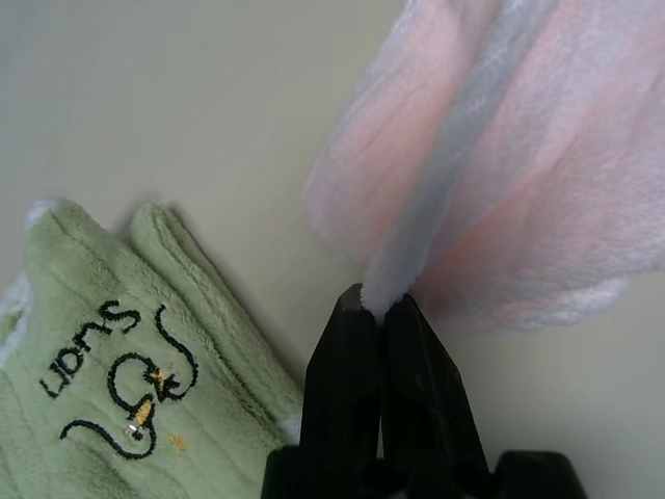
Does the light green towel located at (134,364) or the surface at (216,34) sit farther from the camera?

Farther: the surface at (216,34)

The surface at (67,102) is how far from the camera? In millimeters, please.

Close to 251 mm.

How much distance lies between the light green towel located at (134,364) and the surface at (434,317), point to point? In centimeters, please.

I'd say 10.7 cm.

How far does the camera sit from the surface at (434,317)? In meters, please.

It's about 0.130 m away.

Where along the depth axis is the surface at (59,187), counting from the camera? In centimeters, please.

Estimated at 24.4 cm.

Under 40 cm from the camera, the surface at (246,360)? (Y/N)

Y

